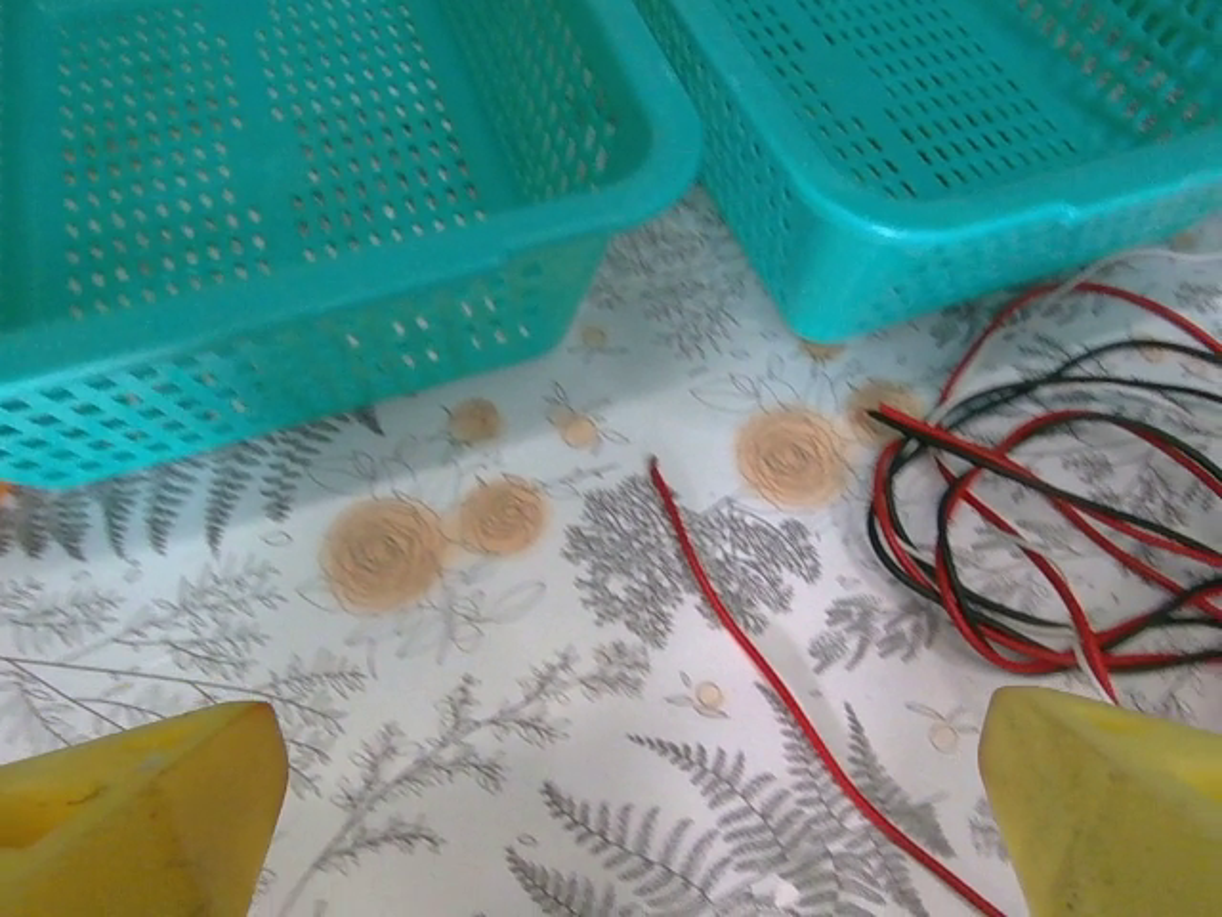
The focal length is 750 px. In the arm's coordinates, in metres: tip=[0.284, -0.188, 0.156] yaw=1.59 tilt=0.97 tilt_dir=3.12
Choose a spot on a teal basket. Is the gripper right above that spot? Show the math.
Teal basket: pixel (287, 211)
Where the gripper would land: (603, 816)
Offset right in the picture ≈ -0.135 m
Offset up in the picture ≈ 0.232 m
Picture right, in the arm's axes = (cos(yaw), sin(yaw)) = (cos(1.59), sin(1.59)) = (-0.019, 1.000)
Picture up, in the arm's axes = (-sin(yaw), cos(yaw)) = (-1.000, -0.019)
Move = offset right × picture right + offset up × picture up = -0.135 × (-0.019, 1.000) + 0.232 × (-1.000, -0.019) = (-0.229, -0.139) m
Target = tip + move = (0.284, -0.188) + (-0.229, -0.139) = (0.055, -0.327) m
Distance to move = √((-0.229)² + (-0.139)²) = 0.268 m
Lined up (within 0.02 m)? 0.268 ≥ 0.02, so no
